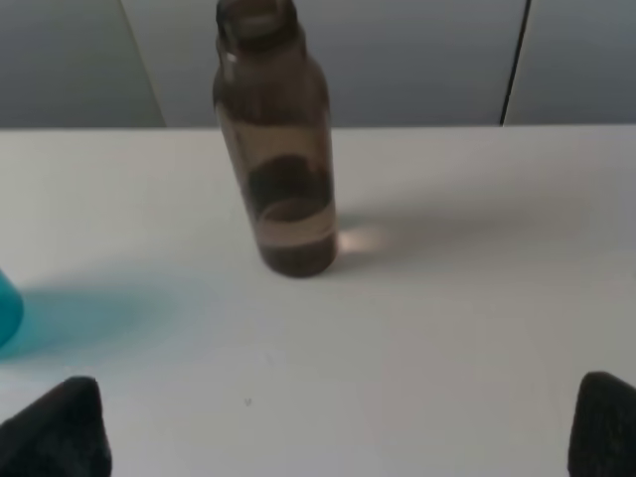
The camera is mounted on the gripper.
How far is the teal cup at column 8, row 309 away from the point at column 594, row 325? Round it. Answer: ~42 cm.
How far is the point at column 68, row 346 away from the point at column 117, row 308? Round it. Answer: ~4 cm.
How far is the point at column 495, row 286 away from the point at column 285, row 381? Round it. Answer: ~17 cm.
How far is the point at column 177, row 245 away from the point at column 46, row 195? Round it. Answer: ~13 cm.
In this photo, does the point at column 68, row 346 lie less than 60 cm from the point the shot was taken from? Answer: Yes.
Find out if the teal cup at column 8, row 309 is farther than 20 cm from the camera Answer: Yes.
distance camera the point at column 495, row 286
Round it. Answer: ~46 cm.
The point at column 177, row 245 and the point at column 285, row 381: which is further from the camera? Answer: The point at column 177, row 245.
